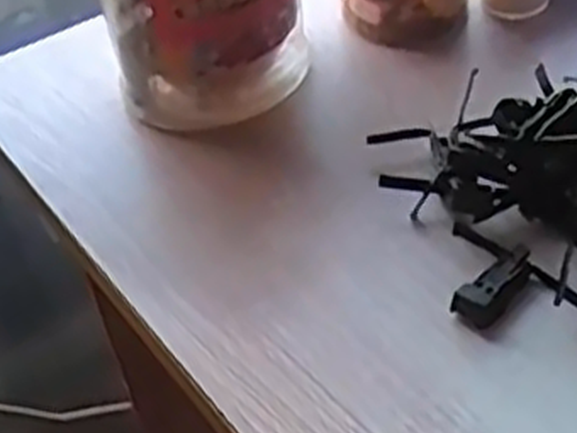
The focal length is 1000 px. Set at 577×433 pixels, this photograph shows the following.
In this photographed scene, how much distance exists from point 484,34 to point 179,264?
26.7cm

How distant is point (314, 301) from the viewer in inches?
19.72

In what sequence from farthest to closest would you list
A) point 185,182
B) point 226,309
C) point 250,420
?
point 185,182
point 226,309
point 250,420

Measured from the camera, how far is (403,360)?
18.28 inches

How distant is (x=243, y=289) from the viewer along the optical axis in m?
0.511

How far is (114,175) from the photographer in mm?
577

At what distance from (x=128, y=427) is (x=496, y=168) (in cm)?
83.1

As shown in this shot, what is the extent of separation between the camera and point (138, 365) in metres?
1.000

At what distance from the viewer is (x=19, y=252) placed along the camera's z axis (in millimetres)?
1175

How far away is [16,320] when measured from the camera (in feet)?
4.096

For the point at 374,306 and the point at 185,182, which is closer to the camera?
the point at 374,306

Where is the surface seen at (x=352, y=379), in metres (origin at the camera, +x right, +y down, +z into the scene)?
(0.029, 0.075, 0.460)

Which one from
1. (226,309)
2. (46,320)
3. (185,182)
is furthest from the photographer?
(46,320)

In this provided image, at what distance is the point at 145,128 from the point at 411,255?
0.621ft

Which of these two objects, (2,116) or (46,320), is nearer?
(2,116)

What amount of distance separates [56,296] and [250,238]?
761mm

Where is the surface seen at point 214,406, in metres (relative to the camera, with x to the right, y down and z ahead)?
(-0.033, 0.086, 0.458)

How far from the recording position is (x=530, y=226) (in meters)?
0.512

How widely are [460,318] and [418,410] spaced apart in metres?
0.054

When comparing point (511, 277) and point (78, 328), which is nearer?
point (511, 277)

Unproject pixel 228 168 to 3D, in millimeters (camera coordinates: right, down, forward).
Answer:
(-34, -27, 579)

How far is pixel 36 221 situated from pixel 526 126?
765 millimetres

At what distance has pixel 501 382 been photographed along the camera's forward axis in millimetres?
448
